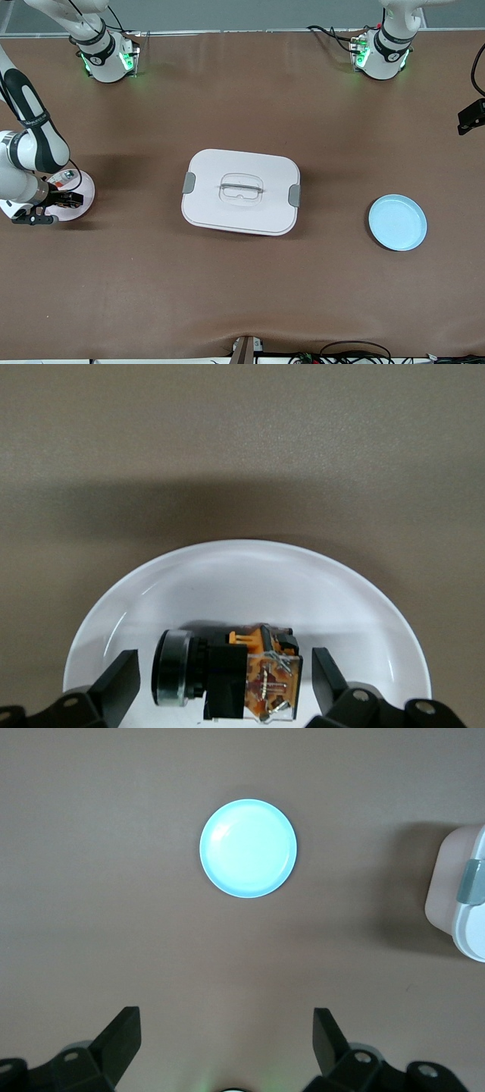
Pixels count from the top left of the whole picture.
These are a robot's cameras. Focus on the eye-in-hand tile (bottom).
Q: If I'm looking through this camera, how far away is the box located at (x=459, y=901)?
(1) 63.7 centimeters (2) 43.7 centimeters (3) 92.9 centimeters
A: (2) 43.7 centimeters
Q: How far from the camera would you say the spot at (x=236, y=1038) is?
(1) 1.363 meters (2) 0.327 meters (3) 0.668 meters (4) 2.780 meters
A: (3) 0.668 meters
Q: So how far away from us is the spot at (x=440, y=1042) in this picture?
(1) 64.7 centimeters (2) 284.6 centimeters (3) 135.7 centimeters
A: (1) 64.7 centimeters
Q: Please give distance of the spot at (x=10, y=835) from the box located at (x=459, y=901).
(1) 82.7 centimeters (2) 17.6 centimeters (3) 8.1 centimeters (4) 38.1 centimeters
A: (1) 82.7 centimeters
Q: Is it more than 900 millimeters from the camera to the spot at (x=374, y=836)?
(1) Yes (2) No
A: (2) No
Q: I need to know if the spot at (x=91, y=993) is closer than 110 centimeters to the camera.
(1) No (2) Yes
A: (2) Yes
